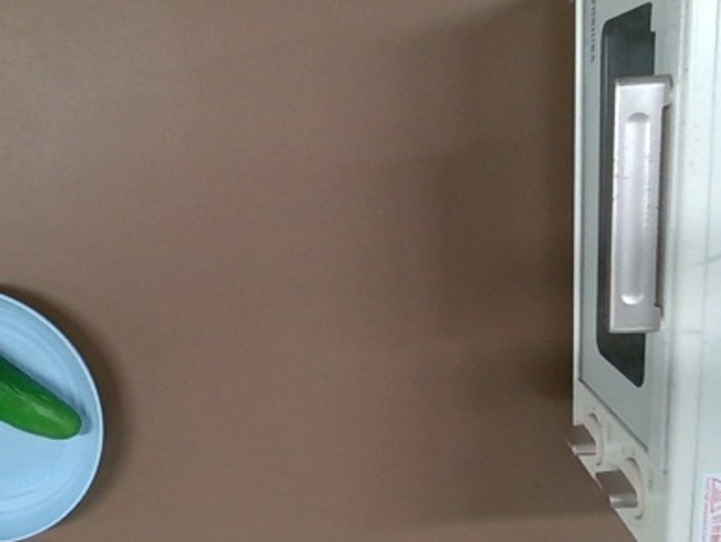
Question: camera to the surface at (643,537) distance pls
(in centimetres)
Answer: About 43.6 cm

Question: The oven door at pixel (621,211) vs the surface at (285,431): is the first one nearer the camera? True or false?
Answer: True

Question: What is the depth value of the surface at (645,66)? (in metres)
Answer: About 0.413 m

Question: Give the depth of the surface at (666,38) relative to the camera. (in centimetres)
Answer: About 37.8 cm

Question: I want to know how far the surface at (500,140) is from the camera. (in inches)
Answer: About 22.2 in

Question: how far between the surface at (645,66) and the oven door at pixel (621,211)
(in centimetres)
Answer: About 9.1 cm

